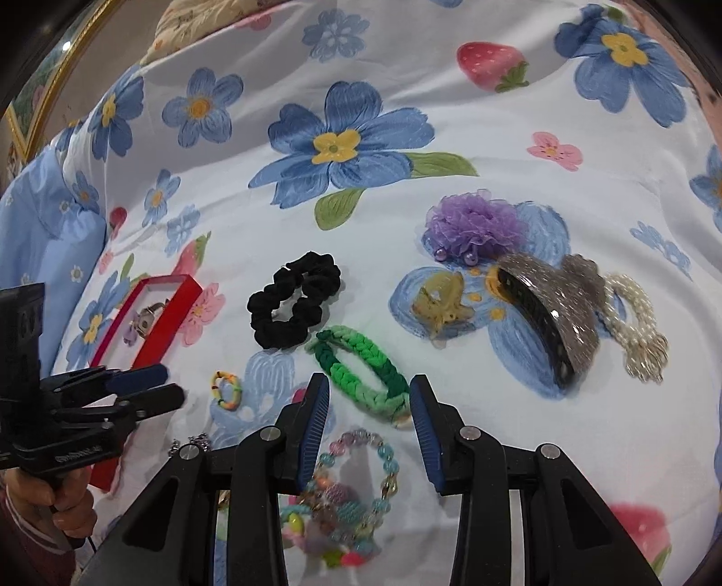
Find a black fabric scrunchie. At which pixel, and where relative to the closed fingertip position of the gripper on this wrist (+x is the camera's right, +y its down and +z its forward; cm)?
(293, 300), offset (-5.8, -4.4, 8.5)

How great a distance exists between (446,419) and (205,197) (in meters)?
0.518

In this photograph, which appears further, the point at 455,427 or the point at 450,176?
the point at 450,176

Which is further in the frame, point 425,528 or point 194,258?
point 194,258

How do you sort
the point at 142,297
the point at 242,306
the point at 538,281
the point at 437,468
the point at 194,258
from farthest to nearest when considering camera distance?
the point at 142,297 → the point at 194,258 → the point at 242,306 → the point at 538,281 → the point at 437,468

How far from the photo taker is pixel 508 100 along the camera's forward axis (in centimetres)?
28.5

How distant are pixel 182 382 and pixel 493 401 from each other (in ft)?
0.855

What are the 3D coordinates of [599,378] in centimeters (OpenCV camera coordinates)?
(14.5, 4.3, 12.4)

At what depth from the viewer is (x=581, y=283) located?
12.9 cm

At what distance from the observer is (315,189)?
325 millimetres

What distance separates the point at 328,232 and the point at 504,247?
0.543ft

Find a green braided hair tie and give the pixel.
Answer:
(361, 374)

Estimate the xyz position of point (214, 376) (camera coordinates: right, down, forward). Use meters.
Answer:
(-0.131, 0.057, 0.209)

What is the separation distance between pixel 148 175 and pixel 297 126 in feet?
1.282

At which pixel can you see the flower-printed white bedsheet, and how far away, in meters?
[451,217], 0.203 meters

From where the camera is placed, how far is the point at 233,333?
230mm

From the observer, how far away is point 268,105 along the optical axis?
359 mm

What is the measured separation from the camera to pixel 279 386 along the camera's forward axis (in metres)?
0.188

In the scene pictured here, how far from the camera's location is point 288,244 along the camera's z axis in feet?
0.904

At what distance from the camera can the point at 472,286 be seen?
193 mm
